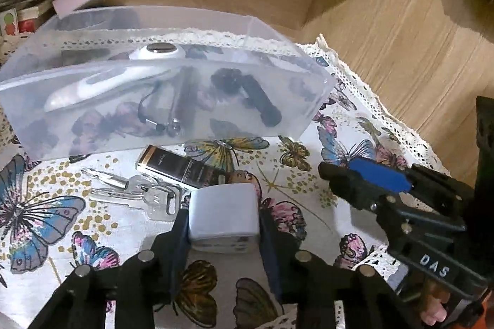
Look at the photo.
what is distance of the white charger block at (224, 212) to the camera
Measure in inches. Answer in a sentence.
=> From where the picture was taken, the white charger block at (224, 212) is about 4.2 in away.
To grasp the white charger block at (224, 212), what opening width is needed, in inches? Answer in a sentence.
=> A gripper closing on the white charger block at (224, 212) needs an opening of about 1.4 in.
